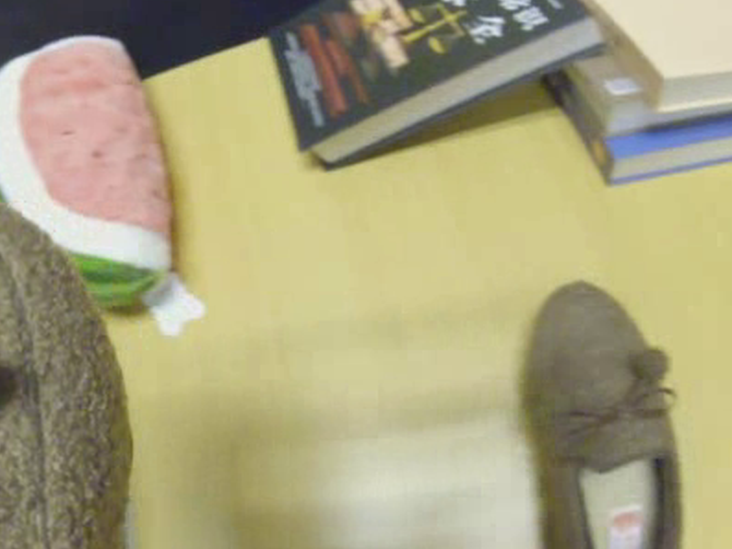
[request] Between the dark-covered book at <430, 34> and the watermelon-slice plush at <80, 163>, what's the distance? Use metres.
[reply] 0.298 metres
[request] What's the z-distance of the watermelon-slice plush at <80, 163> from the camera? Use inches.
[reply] 15.2 inches
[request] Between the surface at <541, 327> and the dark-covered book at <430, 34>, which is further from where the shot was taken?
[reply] The dark-covered book at <430, 34>
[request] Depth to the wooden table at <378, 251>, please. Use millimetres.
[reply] 456 millimetres
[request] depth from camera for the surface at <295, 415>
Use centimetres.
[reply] 40.2 centimetres
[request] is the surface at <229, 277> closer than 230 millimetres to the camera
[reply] No
